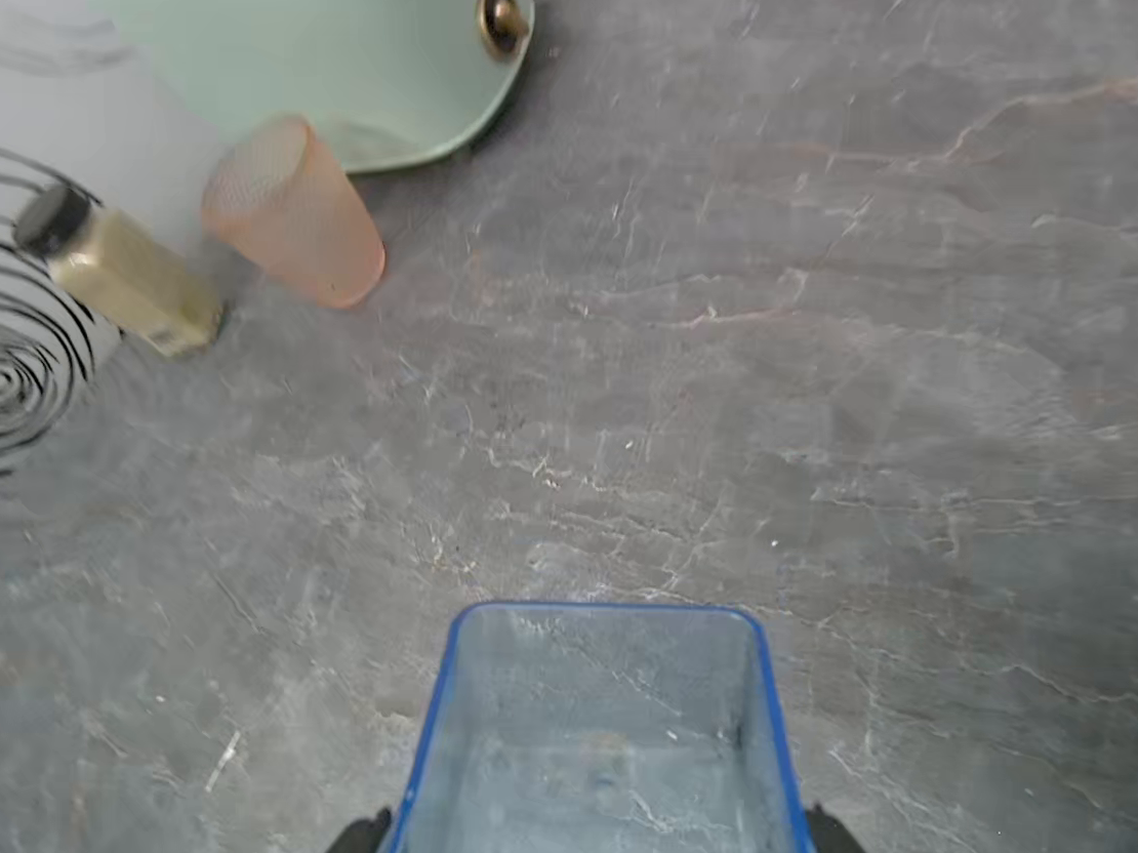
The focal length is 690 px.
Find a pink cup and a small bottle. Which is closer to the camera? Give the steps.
Pink cup: at (292, 211), depth ≈ 35.3 cm
Small bottle: at (127, 271), depth ≈ 40.6 cm
Depths: 35.3 < 40.6
Closer to the camera: pink cup
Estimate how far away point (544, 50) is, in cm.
44.7
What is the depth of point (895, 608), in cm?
22.9
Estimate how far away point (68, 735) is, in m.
0.36
